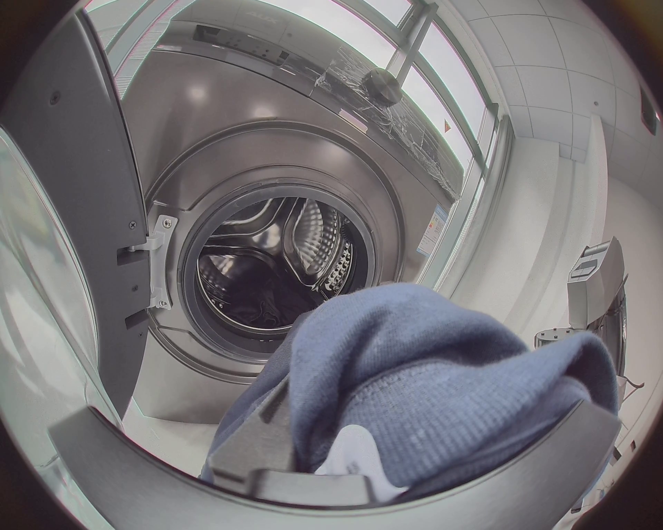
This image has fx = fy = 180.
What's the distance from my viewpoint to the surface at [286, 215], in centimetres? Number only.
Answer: 49.6
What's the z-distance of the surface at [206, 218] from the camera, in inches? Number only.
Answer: 7.1
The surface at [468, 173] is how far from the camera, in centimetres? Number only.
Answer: 152.3
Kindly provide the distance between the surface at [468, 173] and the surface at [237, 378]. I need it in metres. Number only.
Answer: 2.409
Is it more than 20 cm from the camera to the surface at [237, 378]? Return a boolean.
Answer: True
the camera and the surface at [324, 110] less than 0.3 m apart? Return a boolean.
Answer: True
